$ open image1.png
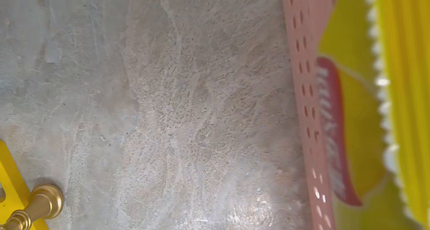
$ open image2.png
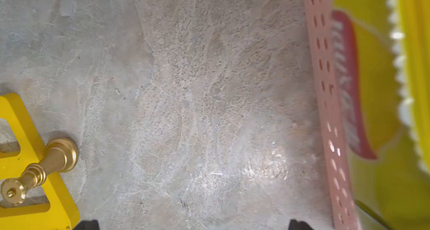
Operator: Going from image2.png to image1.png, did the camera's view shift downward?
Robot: no
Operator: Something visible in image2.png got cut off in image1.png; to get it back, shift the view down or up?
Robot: down
